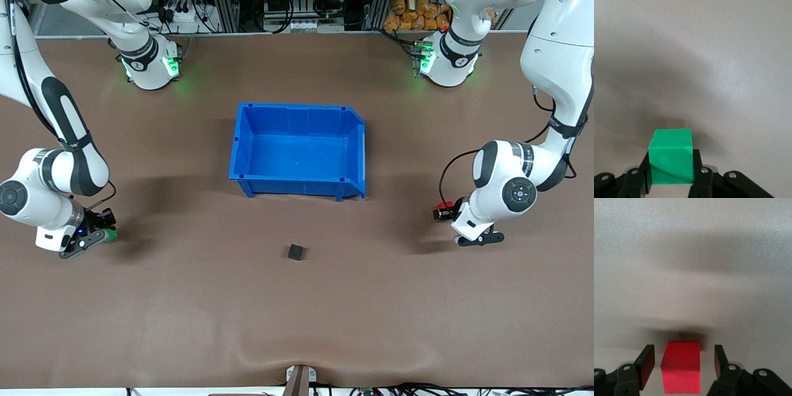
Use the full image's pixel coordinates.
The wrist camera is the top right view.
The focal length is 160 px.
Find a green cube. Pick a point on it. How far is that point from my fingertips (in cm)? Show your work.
Where the fingertips would meet: at (673, 157), depth ≈ 16.4 cm
Green cube: at (671, 158), depth ≈ 12.5 cm
Forward = object depth - fingertip depth = 12.5 - 16.4 = -3.9 cm
Right of the fingertips ≈ 0.0 cm
Down from the fingertips ≈ -1.3 cm
Total distance = √(forward² + right² + down²) = √((-3.9)² + 0.0² + (-1.3)²) = 4.1 cm
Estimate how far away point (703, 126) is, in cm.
17.4
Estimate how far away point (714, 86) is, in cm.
16.6
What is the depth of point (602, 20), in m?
0.158
